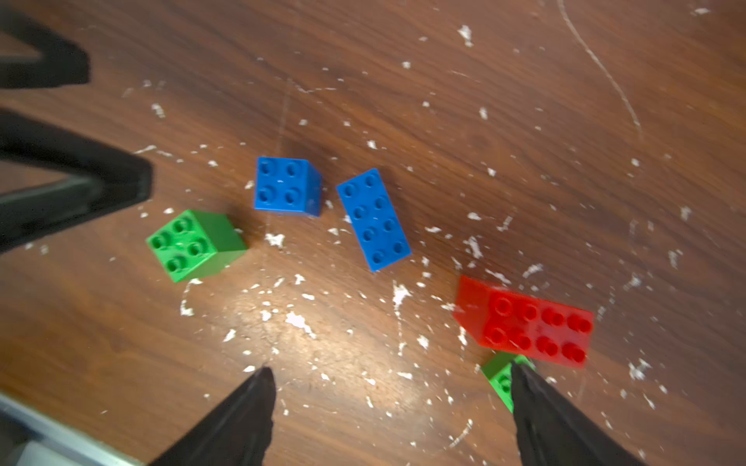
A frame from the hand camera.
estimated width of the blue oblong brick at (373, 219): 3.2 centimeters
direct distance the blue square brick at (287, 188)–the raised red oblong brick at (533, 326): 16.7 centimeters
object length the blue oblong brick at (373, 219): 6.4 centimeters
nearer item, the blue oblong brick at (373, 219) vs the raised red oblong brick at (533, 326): The raised red oblong brick
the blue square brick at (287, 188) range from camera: 16.8 centimeters
